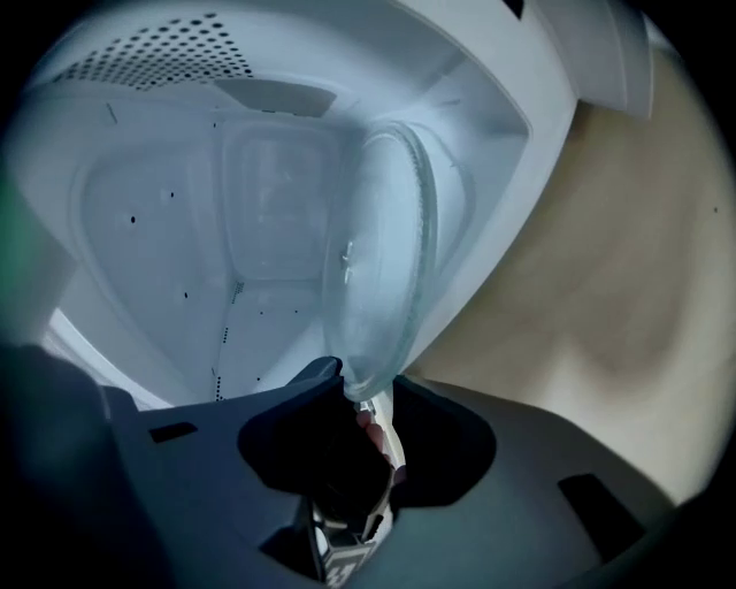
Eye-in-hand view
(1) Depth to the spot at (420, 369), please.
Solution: about 16.3 centimetres
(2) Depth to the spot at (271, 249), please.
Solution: about 29.5 centimetres
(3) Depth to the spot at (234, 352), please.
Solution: about 21.2 centimetres
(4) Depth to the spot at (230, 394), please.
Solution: about 16.7 centimetres
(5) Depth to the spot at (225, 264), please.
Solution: about 25.1 centimetres
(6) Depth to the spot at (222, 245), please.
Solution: about 23.1 centimetres
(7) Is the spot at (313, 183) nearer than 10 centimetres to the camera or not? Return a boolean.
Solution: false
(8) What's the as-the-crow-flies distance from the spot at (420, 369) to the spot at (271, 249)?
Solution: about 30.8 centimetres
